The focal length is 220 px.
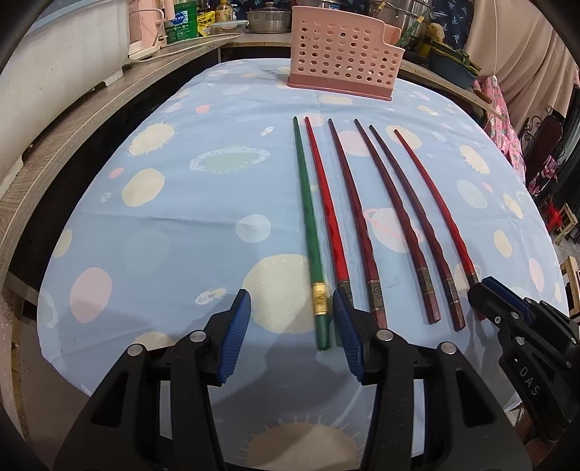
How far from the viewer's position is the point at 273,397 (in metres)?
0.10

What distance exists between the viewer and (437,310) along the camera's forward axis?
0.12 m

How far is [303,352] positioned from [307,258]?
5.9 centimetres

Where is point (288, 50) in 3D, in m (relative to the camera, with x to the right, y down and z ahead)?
(-0.009, -0.553, 0.500)

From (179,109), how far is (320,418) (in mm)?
367

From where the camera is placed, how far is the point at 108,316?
106 millimetres

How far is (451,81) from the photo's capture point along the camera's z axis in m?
0.54

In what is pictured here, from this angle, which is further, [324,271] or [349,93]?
[349,93]

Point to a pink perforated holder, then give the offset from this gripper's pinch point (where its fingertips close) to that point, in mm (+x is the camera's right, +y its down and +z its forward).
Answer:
[343, 54], offset (80, -310, 120)

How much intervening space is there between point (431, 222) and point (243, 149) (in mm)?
187

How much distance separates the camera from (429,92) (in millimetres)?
420

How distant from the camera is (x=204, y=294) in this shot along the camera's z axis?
12.4 centimetres

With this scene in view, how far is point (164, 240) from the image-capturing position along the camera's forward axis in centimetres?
14.3

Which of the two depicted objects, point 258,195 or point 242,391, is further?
point 258,195

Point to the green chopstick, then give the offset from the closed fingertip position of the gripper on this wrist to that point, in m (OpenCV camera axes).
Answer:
(308, 225), offset (0.013, -0.042, 0.025)

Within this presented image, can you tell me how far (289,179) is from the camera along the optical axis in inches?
7.09

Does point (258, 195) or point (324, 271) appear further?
point (258, 195)

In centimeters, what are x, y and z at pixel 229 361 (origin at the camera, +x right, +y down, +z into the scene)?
(-2.4, 5.0, 7.5)

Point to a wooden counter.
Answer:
(73, 126)

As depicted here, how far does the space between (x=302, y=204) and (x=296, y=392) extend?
0.417ft
